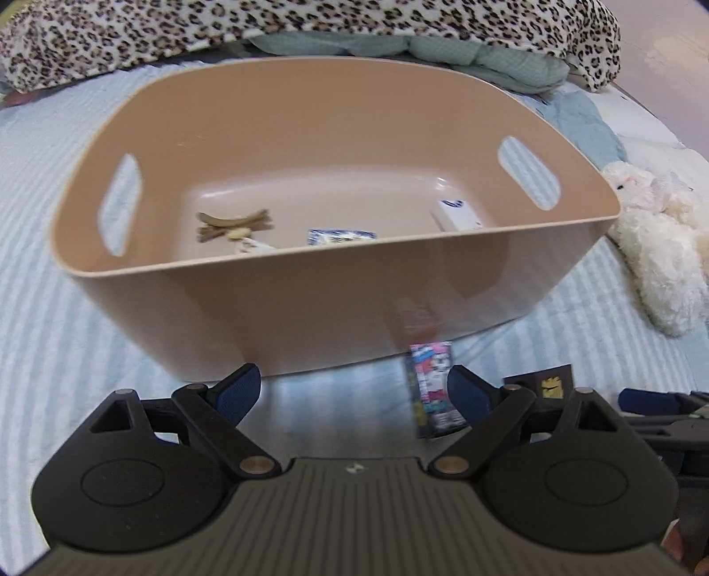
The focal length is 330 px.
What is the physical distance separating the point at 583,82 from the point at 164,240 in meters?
0.880

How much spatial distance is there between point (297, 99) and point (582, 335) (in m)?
0.304

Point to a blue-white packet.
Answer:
(338, 235)

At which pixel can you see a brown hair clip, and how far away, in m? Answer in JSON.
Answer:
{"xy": [233, 221], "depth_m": 0.237}

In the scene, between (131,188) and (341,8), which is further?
(341,8)

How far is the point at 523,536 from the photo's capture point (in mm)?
37

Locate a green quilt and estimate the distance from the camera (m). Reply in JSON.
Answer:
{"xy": [443, 48], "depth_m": 0.512}

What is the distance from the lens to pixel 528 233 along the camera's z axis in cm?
11.2

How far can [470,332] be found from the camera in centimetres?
20.4

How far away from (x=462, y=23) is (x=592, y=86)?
37.4 centimetres

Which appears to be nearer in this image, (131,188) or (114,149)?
(114,149)

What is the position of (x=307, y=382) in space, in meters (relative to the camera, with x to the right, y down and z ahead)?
(-0.028, 0.053, 0.183)

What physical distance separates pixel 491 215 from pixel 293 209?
0.174 m

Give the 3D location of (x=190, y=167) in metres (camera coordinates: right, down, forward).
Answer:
(-0.138, -0.101, 0.239)

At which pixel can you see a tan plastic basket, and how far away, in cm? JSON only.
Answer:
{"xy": [309, 305], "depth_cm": 11.3}

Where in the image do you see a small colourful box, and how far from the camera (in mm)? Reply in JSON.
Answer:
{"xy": [432, 388], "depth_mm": 163}

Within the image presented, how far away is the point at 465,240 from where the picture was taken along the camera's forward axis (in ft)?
0.336

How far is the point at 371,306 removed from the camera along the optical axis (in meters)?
0.126

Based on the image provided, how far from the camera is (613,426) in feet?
0.208

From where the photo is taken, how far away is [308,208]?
0.875 feet

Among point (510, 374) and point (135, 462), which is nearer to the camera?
point (135, 462)

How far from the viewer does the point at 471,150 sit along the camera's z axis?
279 millimetres

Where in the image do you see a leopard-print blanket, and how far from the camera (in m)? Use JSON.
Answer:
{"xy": [265, 26], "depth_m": 0.411}
